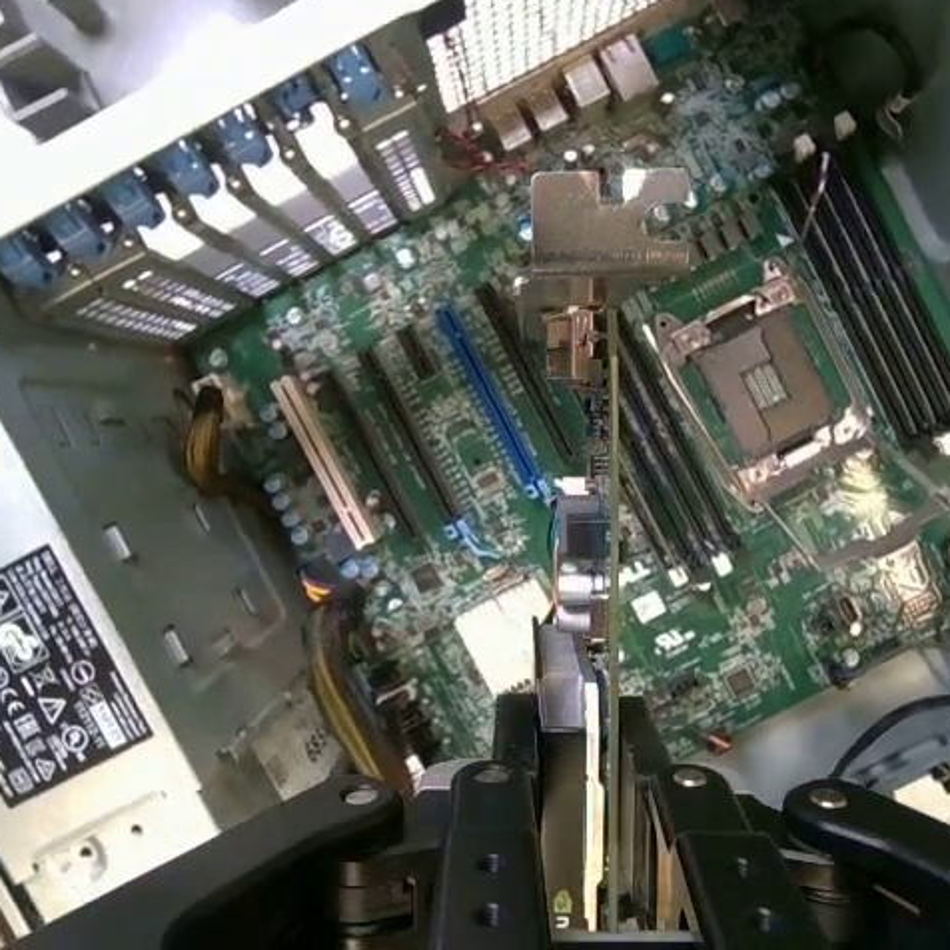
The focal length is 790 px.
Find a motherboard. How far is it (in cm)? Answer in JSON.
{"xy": [827, 495], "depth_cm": 36.5}
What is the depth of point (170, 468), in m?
0.314
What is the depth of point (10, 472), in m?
0.226
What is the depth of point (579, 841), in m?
0.129
